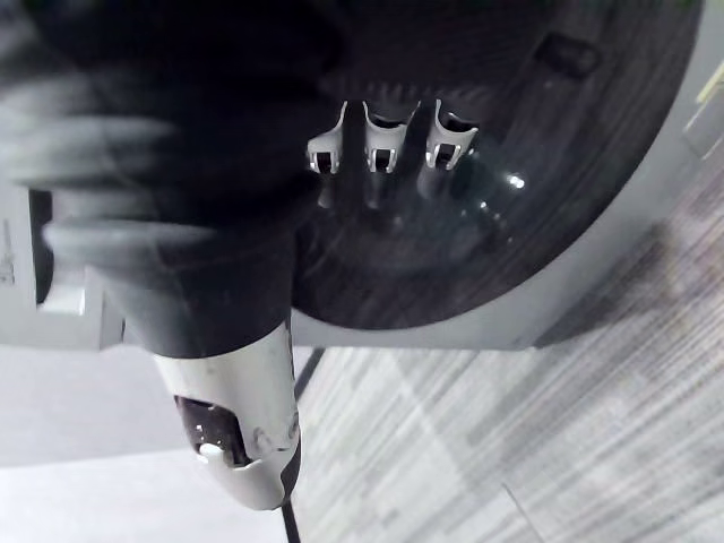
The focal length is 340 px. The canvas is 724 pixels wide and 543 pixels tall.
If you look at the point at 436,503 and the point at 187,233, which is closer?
the point at 187,233

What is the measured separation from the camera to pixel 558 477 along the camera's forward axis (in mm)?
573

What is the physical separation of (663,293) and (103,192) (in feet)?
2.12

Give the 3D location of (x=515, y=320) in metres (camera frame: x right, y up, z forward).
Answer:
(0.271, -0.061, 0.569)

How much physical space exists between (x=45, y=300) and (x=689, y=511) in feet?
2.46

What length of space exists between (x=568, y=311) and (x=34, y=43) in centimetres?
68.7

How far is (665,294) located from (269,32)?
2.062 feet

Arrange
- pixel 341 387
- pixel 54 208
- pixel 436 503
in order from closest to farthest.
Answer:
pixel 54 208 → pixel 436 503 → pixel 341 387

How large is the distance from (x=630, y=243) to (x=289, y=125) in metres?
0.64

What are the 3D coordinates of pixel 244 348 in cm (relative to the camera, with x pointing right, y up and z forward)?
(-4.5, -2.7, 14.1)

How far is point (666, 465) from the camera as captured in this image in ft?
1.52

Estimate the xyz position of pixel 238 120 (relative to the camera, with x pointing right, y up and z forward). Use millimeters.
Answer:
(-28, 40, 83)

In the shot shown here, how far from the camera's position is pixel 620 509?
49.9 cm

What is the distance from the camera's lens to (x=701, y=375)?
0.45 metres

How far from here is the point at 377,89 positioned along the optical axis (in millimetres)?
65

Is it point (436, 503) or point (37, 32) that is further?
point (436, 503)

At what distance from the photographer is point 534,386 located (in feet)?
2.04

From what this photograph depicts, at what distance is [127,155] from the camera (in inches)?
3.16

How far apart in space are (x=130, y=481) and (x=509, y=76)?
5.438ft

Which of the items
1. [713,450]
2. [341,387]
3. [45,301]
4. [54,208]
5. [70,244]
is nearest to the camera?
[70,244]

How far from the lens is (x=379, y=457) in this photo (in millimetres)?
944

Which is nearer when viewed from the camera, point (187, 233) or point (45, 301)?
point (187, 233)

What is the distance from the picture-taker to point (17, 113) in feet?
0.25
